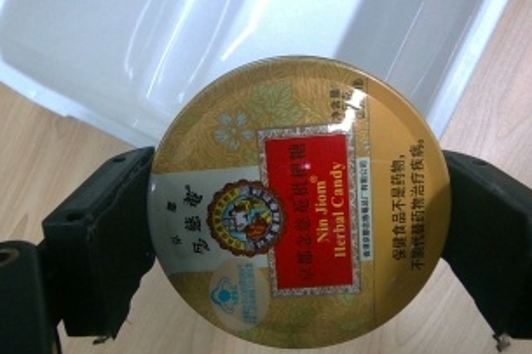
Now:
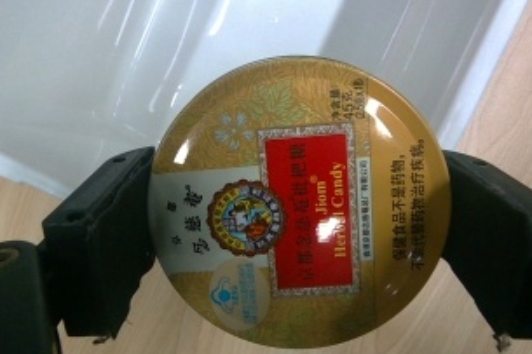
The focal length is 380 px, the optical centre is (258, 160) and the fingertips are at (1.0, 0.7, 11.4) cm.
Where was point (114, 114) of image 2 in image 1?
[147, 98]
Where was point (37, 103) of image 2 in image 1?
[83, 73]
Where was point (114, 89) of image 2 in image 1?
[147, 76]
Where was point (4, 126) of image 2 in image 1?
[55, 80]
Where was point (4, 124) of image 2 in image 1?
[55, 79]
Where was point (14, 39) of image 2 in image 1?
[69, 8]
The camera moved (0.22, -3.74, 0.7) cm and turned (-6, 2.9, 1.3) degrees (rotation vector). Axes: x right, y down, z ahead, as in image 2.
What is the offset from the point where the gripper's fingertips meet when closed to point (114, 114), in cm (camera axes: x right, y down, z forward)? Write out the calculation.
Match in image 1: (147, 98)
Lens distortion: small
Without the rotation = (147, 98) rotated by (6, -2.9, -1.3) degrees = (121, 58)
Parallax in y = 58 - 114 = -56 px
Pixels from centre = 58 - 160 = -102 px
Depth = (focal length · move down - pixels from centre · move ahead) / parallax = (380 · (-3.74) - (-102) · 0.7) / (-56) = (-1421.2 - (-71.4)) / (-56) = -1349.8 / (-56) = 24.1 cm
Right of the camera = (x - centre x) · depth / focal length = (114 - 258) · 24.1 / 380 = -9.1 cm
Down from the camera = (y - centre y) · depth / focal length = (114 - 160) · 24.1 / 380 = -2.9 cm
Offset = (right, down, depth) - fingertips = (-9.1, -2.9, 24.1) - (1.0, 0.7, 11.4) = (-10.1, -3.6, 12.7) cm
If I closed now, would that point be between the fingertips? no
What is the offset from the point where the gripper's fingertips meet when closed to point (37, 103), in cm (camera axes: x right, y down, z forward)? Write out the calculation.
Match in image 1: (83, 73)
Lens distortion: small
Without the rotation = (83, 73) rotated by (6, -2.9, -1.3) degrees = (51, 32)
Parallax in y = 32 - 103 = -71 px
Pixels from centre = 32 - 160 = -128 px
Depth = (focal length · move down - pixels from centre · move ahead) / parallax = (380 · (-3.74) - (-128) · 0.7) / (-71) = (-1421.2 - (-89.6)) / (-71) = -1331.6 / (-71) = 18.8 cm
Right of the camera = (x - centre x) · depth / focal length = (37 - 258) · 18.8 / 380 = -10.9 cm
Down from the camera = (y - centre y) · depth / focal length = (103 - 160) · 18.8 / 380 = -2.8 cm
Offset = (right, down, depth) - fingertips = (-10.9, -2.8, 18.8) - (1.0, 0.7, 11.4) = (-11.9, -3.5, 7.4) cm
If I closed now, would that point be between the fingertips? no
